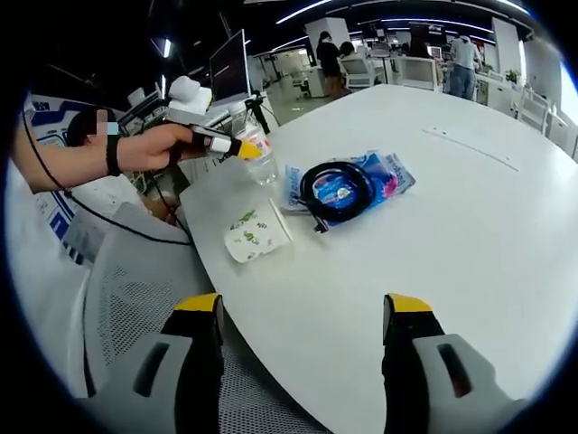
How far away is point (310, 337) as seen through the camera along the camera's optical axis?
0.17 metres

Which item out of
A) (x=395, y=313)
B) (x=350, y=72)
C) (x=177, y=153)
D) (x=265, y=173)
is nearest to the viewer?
(x=395, y=313)

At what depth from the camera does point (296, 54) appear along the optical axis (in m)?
3.65

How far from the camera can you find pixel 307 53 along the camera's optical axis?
3.59 metres

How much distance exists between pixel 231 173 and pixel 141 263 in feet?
1.13

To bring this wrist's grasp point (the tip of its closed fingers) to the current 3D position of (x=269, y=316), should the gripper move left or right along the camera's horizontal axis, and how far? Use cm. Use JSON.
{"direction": "left", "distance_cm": 4.3}

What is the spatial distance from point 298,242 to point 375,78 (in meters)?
3.07

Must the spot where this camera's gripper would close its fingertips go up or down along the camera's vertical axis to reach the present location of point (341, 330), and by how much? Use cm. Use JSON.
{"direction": "down", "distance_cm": 6.7}

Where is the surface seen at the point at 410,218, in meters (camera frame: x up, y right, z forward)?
(-0.009, 0.159, 0.234)

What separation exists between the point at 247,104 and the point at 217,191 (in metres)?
0.28

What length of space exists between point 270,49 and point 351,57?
10.040ft

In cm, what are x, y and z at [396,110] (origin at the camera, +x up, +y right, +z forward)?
(34.3, 33.6, 51.9)

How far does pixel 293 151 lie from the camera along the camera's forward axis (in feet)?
1.52

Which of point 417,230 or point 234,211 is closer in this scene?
point 417,230

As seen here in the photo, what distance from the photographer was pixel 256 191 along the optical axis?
0.38 m

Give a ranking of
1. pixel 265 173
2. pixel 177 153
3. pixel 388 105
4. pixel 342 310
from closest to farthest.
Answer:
pixel 342 310, pixel 177 153, pixel 265 173, pixel 388 105

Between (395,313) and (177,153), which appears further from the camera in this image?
(177,153)

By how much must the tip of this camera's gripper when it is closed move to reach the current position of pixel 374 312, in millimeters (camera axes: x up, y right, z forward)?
(-50, 69, 40)

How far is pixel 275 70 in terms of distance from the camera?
3.98 metres

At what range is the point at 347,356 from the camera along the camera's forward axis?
0.14 metres

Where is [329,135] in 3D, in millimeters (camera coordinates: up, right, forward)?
(206, 87, 481)

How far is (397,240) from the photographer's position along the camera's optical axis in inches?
8.61

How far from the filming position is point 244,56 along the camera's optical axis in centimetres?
41.6

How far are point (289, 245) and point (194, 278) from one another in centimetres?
17.1

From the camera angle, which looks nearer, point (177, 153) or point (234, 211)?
point (177, 153)

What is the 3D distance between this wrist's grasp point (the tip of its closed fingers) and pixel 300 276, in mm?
101

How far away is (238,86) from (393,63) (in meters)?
4.86
